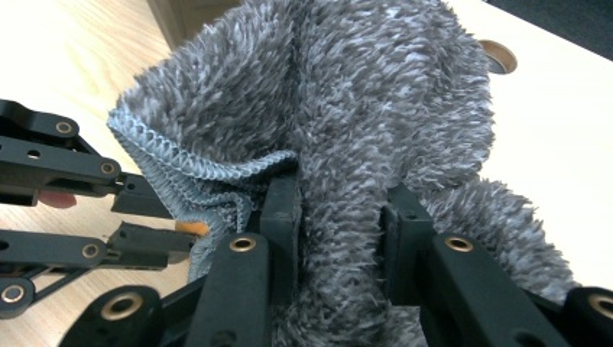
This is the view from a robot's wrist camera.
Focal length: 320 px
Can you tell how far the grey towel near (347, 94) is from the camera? 3.2 inches
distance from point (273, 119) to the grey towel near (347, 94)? 0.9 inches
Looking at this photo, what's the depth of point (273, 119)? 3.6 inches
